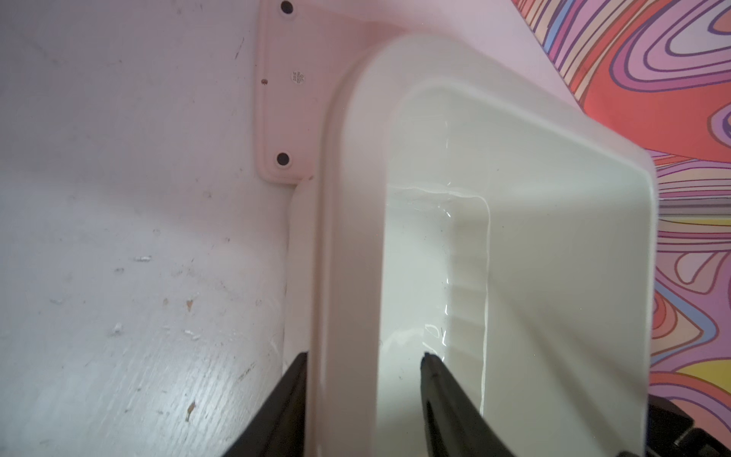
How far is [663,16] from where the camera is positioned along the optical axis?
31.8 centimetres

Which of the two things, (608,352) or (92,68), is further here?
(608,352)

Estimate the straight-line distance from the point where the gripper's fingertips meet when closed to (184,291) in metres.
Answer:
0.127

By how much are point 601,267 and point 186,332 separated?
0.275 meters

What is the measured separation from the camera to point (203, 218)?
15.9 cm

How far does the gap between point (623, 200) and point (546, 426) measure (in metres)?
0.169

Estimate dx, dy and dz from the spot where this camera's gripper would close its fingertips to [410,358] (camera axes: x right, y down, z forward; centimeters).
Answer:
(4.0, 6.5, 14.0)

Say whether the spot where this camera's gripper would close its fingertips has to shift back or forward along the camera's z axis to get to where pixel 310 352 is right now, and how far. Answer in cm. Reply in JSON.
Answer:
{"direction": "back", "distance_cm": 2.7}

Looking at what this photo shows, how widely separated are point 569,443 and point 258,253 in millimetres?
263

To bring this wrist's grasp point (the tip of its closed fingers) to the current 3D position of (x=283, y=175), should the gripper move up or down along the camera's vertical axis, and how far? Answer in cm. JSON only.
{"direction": "up", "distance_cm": 8.3}

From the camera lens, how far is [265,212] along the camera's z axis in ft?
0.582

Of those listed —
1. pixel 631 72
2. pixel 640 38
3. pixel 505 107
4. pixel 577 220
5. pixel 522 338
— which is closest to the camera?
pixel 505 107

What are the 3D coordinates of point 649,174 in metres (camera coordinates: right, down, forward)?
(0.180, -0.030, 0.163)

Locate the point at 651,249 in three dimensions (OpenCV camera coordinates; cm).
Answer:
(18.1, 1.5, 16.2)

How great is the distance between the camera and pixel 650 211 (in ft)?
0.534

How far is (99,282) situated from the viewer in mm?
136

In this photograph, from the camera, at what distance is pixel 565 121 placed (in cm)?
11.3

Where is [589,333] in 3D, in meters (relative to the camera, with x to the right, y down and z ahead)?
(0.156, 0.072, 0.180)

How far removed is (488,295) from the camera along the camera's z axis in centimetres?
23.3

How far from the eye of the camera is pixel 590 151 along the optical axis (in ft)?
0.430

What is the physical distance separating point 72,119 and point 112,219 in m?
0.049

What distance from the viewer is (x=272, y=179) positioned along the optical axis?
179mm

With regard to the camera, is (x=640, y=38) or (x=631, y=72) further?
(x=631, y=72)

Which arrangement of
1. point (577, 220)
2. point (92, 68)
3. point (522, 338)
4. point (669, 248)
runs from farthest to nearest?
point (669, 248) > point (522, 338) > point (577, 220) > point (92, 68)

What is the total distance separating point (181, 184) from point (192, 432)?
144 millimetres

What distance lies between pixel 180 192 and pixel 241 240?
0.141ft

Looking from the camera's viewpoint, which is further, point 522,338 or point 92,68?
point 522,338
